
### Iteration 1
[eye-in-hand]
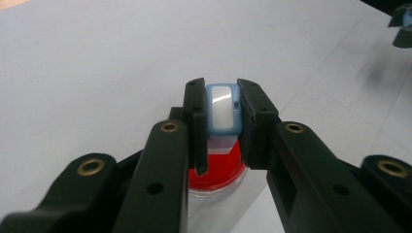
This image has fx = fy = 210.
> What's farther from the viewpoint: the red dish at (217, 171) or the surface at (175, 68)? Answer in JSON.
{"answer": "surface at (175, 68)"}
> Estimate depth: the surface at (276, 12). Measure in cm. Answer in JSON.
{"answer_cm": 30.6}
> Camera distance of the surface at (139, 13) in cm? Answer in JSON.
{"answer_cm": 25.8}

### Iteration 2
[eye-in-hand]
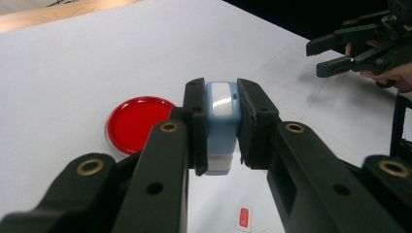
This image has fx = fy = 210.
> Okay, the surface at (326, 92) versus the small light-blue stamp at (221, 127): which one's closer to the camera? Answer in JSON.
{"answer": "small light-blue stamp at (221, 127)"}
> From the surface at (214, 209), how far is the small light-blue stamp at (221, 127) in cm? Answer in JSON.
{"answer_cm": 11.1}
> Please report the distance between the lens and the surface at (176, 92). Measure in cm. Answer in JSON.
{"answer_cm": 26.9}
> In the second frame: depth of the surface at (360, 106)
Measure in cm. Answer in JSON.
{"answer_cm": 31.8}
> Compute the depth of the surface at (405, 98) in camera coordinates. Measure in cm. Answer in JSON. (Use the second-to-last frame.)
{"answer_cm": 25.7}

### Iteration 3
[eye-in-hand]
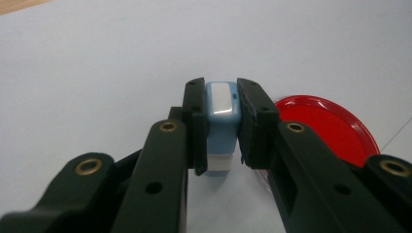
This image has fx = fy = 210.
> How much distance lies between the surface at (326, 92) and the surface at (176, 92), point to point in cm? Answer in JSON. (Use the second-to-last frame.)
{"answer_cm": 23.4}
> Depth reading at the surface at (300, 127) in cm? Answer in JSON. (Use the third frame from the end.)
{"answer_cm": 8.0}
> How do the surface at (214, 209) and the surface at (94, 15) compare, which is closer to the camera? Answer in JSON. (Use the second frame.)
{"answer": "surface at (214, 209)"}
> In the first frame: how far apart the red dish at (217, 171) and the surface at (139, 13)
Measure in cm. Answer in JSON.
{"answer_cm": 21.4}
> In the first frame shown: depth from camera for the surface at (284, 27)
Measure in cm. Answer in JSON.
{"answer_cm": 29.1}
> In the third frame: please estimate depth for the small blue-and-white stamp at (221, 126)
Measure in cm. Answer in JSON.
{"answer_cm": 9.8}
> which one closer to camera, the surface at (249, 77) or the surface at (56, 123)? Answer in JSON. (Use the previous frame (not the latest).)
{"answer": "surface at (56, 123)"}
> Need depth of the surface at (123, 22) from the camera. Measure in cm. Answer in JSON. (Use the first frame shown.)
{"answer_cm": 24.6}
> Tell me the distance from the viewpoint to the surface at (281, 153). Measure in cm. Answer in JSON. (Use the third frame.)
{"answer_cm": 7.5}
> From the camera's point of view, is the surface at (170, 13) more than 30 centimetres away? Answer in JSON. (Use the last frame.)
{"answer": false}
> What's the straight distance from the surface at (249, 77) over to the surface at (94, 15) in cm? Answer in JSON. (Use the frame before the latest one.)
{"answer_cm": 28.4}
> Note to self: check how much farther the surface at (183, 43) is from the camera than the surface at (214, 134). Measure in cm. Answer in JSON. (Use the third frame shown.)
{"answer_cm": 9.1}
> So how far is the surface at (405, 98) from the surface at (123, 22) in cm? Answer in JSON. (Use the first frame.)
{"answer_cm": 35.3}
